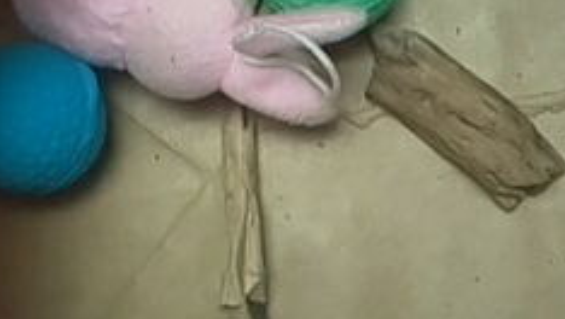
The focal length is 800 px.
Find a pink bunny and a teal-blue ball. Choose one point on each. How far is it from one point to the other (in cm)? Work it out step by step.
Pink bunny: pixel (148, 15), depth ≈ 19.2 cm
Teal-blue ball: pixel (35, 117), depth ≈ 19.9 cm
Difference in the image plane ≈ 3.9 cm
Depth difference = 19.9 - 19.2 = 0.7 cm
Distance = √(difference in the image plane² + depth difference²) = √(3.9² + 0.7²) = 4.0 cm
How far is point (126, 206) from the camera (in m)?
0.23
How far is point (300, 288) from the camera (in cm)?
22.5
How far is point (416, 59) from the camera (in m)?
0.21
